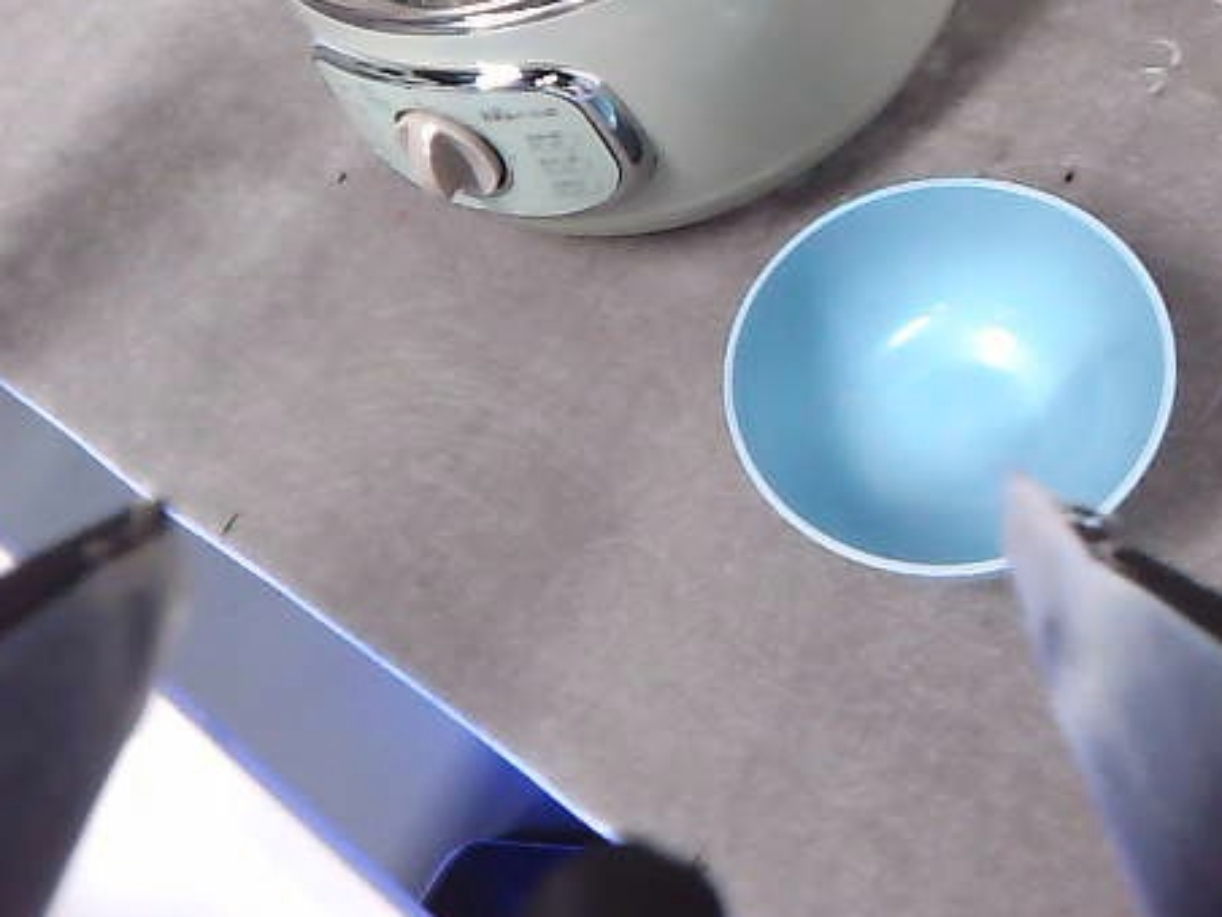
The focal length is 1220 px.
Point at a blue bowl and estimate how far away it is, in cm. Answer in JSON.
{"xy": [952, 336], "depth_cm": 38.5}
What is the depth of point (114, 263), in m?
0.560
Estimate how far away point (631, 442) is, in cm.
42.2
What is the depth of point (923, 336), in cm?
38.7
